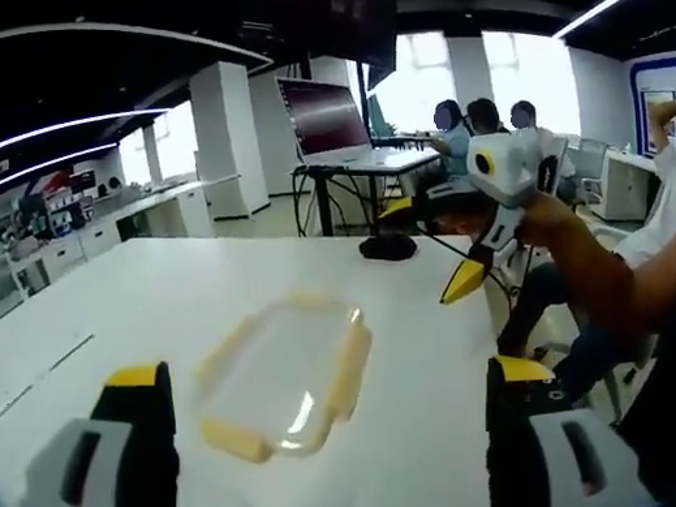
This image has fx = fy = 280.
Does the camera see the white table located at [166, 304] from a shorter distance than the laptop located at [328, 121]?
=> yep
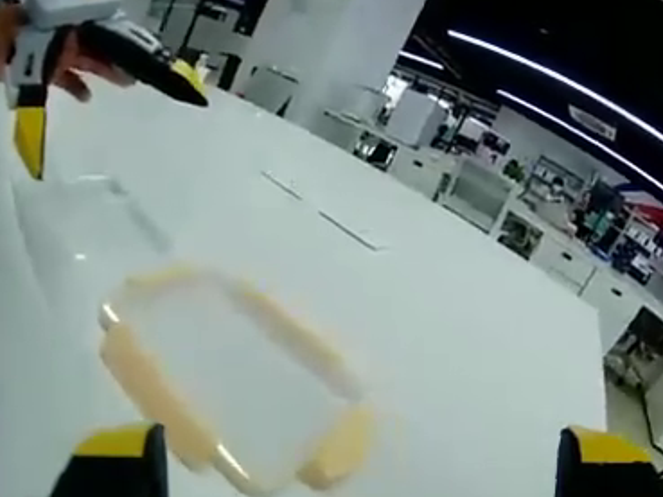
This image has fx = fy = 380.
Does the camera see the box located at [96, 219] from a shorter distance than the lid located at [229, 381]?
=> nope
